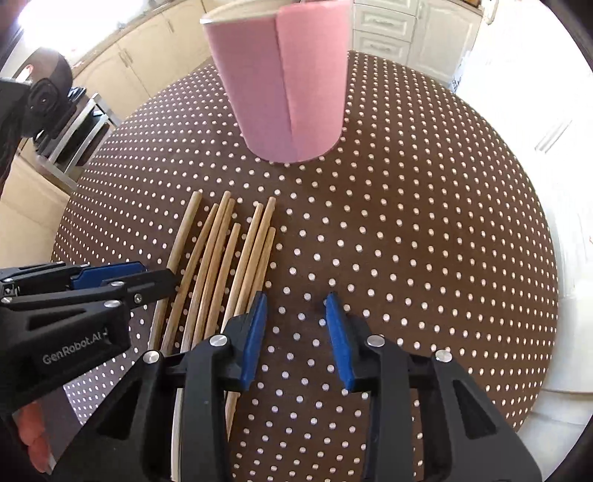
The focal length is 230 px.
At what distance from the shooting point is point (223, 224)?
0.457ft

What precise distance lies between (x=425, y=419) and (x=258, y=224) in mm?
131

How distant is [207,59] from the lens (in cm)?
139.9

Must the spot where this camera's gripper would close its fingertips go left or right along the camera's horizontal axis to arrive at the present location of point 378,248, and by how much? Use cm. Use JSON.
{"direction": "right", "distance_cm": 4.7}

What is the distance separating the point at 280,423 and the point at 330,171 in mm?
159

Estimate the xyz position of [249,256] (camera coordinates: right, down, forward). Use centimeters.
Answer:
(-2.6, 0.8, 13.1)

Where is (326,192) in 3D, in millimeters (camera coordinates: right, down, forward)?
(20, -32, 142)

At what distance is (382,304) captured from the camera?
11.7cm

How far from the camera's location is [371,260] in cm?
12.6

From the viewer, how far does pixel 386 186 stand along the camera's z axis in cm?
14.0

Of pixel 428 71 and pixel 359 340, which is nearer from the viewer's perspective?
pixel 359 340

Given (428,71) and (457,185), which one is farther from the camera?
(428,71)

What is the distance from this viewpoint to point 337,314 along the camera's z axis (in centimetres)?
9.7

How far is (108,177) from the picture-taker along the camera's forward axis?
0.572ft

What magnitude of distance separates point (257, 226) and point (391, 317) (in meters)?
0.094

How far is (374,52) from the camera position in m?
1.114

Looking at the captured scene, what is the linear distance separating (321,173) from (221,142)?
86 mm

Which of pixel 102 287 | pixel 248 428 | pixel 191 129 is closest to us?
pixel 102 287

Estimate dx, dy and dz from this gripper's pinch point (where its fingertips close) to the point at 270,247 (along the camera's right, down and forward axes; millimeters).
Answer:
(-16, -33, 3)

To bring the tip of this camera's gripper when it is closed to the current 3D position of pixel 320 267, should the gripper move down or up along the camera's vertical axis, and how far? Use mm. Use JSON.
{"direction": "up", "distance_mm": 22}

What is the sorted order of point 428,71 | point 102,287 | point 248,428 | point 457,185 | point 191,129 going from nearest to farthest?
point 102,287 → point 248,428 → point 457,185 → point 191,129 → point 428,71

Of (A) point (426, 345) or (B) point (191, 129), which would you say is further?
(B) point (191, 129)

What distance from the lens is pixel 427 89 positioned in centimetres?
17.0

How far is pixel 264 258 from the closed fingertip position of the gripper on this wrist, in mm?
34

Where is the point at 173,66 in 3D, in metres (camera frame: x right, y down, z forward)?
(-0.898, -1.297, 1.128)

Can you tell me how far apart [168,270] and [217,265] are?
3.1 cm

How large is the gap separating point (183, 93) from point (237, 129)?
0.122 meters
